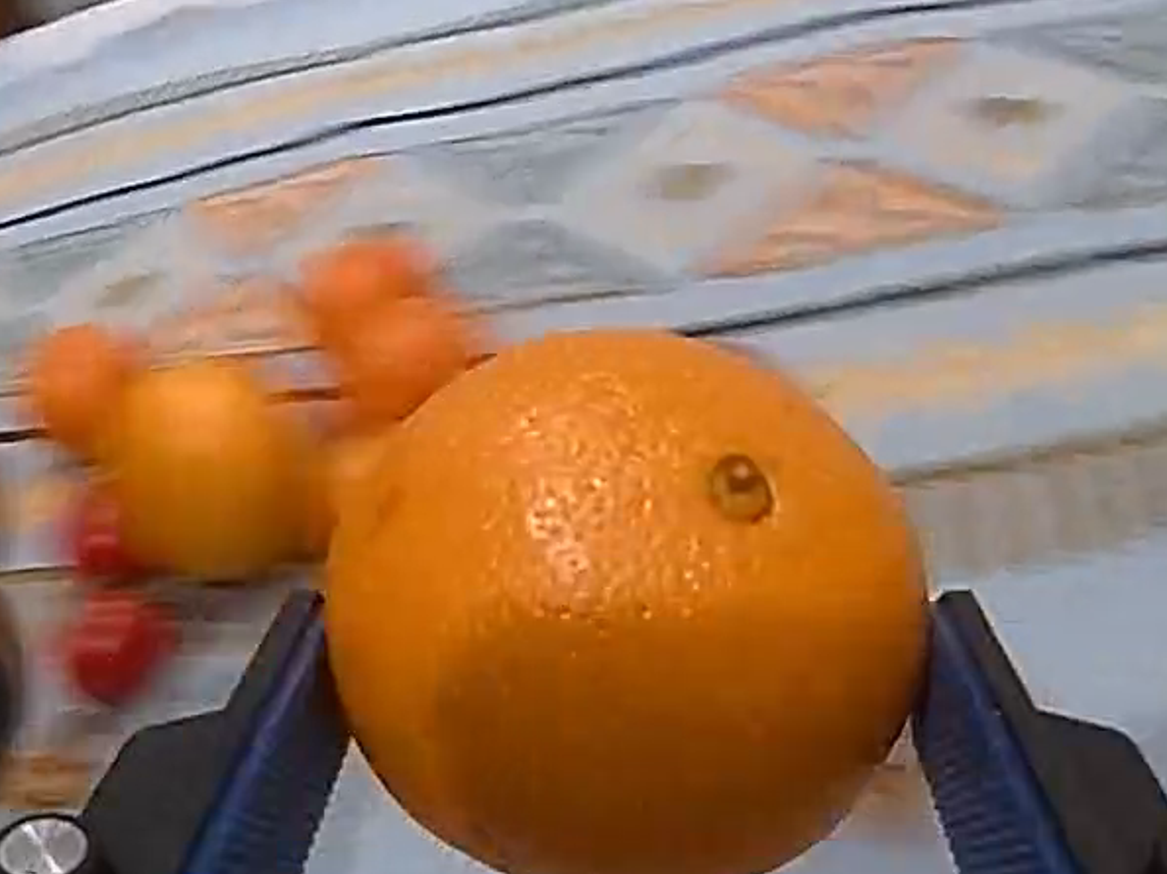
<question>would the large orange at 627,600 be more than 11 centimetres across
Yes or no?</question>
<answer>no</answer>
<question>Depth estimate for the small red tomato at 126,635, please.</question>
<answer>26.6 centimetres</answer>
